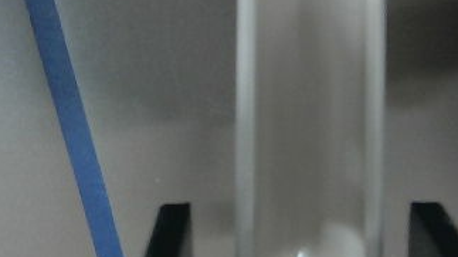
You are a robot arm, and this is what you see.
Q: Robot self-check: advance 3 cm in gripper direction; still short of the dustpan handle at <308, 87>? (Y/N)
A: N
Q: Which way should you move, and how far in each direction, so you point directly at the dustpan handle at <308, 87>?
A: 0.1 cm to the right and 3.2 cm up
